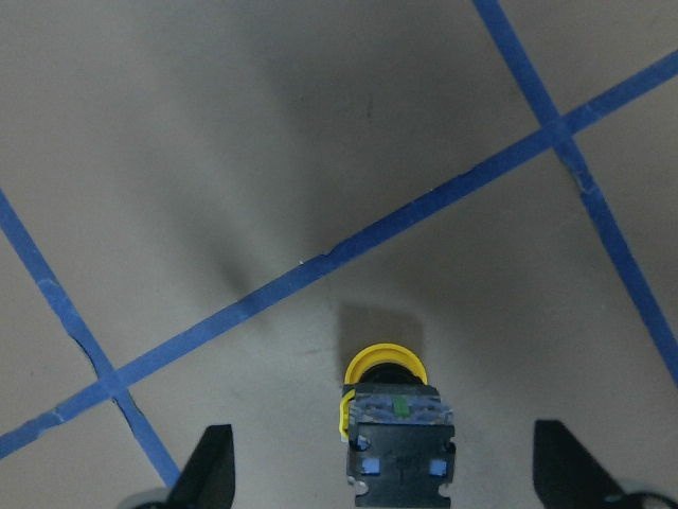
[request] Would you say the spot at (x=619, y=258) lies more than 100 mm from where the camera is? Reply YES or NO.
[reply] YES.
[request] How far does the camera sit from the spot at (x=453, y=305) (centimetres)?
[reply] 23.2 cm.
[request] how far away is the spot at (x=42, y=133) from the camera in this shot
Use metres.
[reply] 0.222 m.
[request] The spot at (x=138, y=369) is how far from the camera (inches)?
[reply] 9.2 in.
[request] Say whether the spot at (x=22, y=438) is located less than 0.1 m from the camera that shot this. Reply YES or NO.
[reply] NO.
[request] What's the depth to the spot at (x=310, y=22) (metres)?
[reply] 0.218 m.
